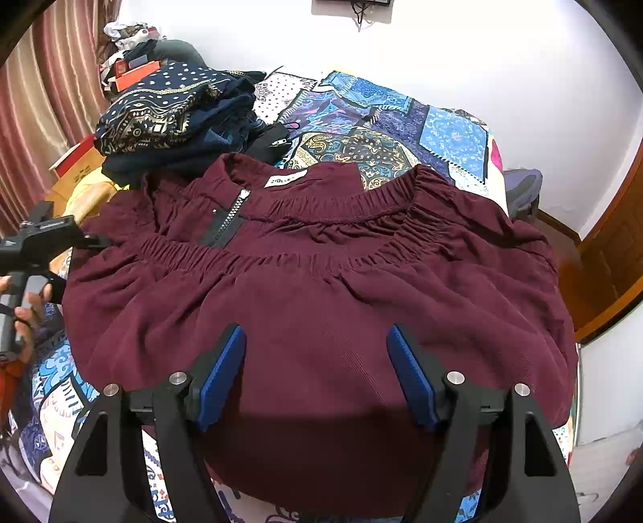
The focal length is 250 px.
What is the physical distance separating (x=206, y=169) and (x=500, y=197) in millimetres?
652

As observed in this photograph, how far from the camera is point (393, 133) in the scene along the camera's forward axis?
0.450 m

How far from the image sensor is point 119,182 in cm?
30.8

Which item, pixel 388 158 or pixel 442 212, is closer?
pixel 442 212

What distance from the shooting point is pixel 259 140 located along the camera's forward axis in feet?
1.081

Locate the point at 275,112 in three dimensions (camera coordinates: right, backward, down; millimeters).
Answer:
(-83, -462, -335)

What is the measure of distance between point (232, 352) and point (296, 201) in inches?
6.63

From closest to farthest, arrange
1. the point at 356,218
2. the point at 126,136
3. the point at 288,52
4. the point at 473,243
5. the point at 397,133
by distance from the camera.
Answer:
the point at 473,243 < the point at 356,218 < the point at 126,136 < the point at 397,133 < the point at 288,52

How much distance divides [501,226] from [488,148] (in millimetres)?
578

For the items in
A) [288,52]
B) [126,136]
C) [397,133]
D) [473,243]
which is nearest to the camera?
[473,243]

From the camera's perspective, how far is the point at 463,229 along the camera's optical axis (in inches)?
6.38

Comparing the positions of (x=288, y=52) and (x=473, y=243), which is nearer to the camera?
(x=473, y=243)

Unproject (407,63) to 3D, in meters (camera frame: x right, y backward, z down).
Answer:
(0.486, -0.895, -1.047)

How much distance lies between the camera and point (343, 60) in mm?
990

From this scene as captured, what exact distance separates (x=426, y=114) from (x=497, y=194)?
0.889ft

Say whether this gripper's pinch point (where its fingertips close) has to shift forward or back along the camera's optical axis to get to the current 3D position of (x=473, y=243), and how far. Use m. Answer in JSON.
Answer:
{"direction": "forward", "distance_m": 0.026}

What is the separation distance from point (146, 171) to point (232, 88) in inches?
6.77

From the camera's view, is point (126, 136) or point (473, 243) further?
point (126, 136)

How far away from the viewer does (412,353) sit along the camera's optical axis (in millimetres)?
84

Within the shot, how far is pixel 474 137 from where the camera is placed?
1.637 ft

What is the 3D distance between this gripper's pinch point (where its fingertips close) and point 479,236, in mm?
142

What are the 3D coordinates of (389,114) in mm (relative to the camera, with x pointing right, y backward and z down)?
(181, -490, -359)

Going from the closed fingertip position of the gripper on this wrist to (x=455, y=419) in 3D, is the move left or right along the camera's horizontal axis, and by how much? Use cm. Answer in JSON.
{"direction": "right", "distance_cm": 3.8}

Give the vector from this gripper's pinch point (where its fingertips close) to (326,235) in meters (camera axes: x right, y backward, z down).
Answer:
(0.010, -0.077, -0.062)

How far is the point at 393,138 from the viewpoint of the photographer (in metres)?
0.350

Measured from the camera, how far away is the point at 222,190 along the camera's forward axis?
24.7 cm

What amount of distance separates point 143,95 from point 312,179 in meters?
0.278
